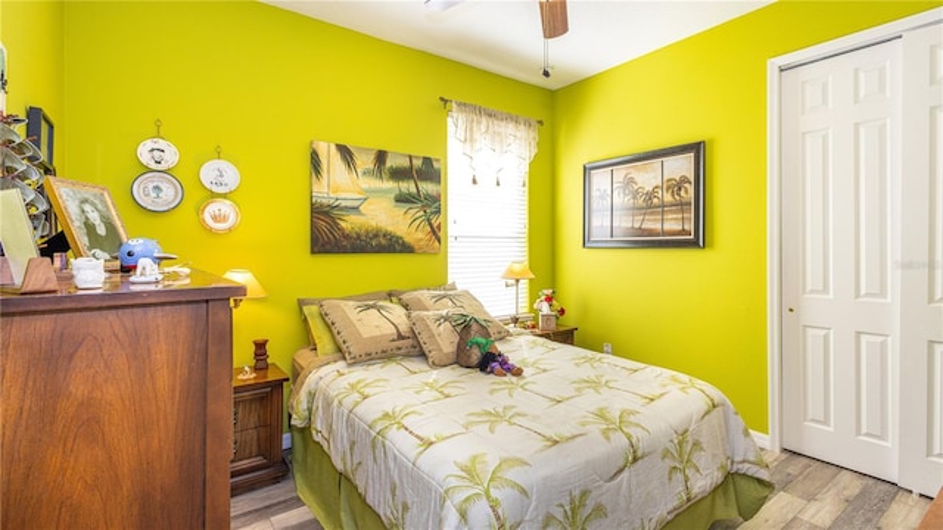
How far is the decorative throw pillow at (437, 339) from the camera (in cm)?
256.1
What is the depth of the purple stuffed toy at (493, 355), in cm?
237.9
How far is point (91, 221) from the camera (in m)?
1.211
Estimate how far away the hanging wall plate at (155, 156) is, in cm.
254.3
